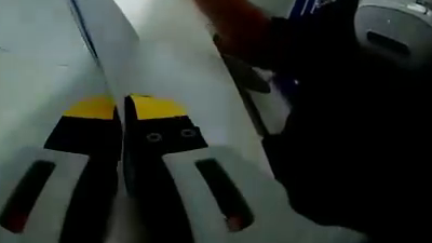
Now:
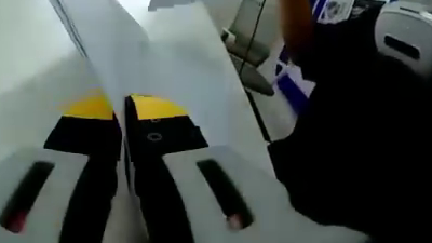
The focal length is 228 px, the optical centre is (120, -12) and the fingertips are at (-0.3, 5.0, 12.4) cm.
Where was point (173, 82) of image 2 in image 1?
[170, 86]
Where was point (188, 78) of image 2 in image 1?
[184, 81]
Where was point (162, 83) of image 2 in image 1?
[160, 84]
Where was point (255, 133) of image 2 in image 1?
[250, 131]
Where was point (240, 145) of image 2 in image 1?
[238, 144]
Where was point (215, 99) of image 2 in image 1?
[212, 99]
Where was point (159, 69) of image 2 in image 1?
[157, 70]
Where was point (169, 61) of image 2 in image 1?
[166, 62]
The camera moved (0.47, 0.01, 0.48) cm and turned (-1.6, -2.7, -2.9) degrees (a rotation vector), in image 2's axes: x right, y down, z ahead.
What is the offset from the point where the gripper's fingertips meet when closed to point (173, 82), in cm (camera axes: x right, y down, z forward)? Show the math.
Match in image 1: (170, 86)
Lens distortion: too large to triangulate
Depth by eye ≈ 24.9 cm
Right of the camera ≈ 6.2 cm
Down from the camera ≈ 11.2 cm
Offset = (right, down, depth) - fingertips = (6.2, 11.2, 24.9) - (-0.3, 5.0, 12.4) = (6.5, 6.2, 12.5) cm
Between the fingers? no
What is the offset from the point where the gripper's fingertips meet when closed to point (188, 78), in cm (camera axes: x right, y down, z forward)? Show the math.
Match in image 1: (184, 81)
Lens distortion: too large to triangulate
Depth by eye ≈ 28.0 cm
Right of the camera ≈ 9.1 cm
Down from the camera ≈ 12.1 cm
Offset = (right, down, depth) - fingertips = (9.1, 12.1, 28.0) - (-0.3, 5.0, 12.4) = (9.4, 7.1, 15.6) cm
Between the fingers? no
